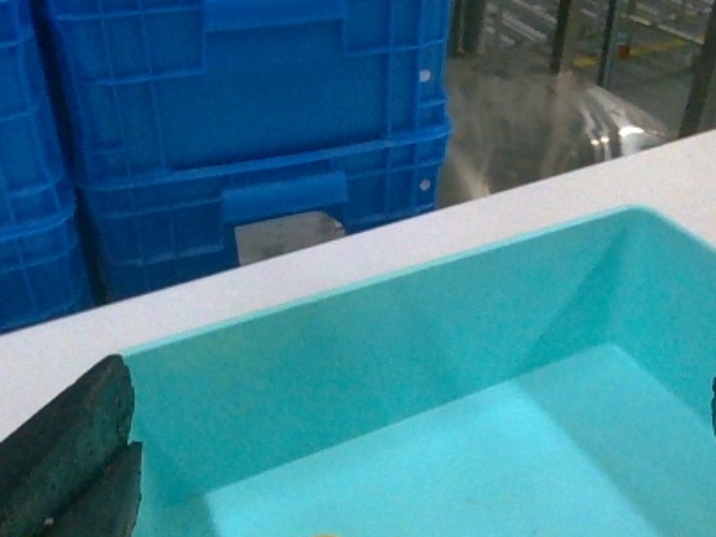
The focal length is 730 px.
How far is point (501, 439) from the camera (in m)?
0.395
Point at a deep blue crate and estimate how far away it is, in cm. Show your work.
Location: (255, 58)
Opposite edges: (59, 59), (450, 0)
Apparent size = √((450 − 59)² + (59 − 0)²) = 395 px
Real size ≈ 29.9 cm
Distance = focal length × real size ÷ apparent size = 730 × 29.9 ÷ 395 = 55.3 cm
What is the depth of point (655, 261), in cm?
41.3
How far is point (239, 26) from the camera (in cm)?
51.2
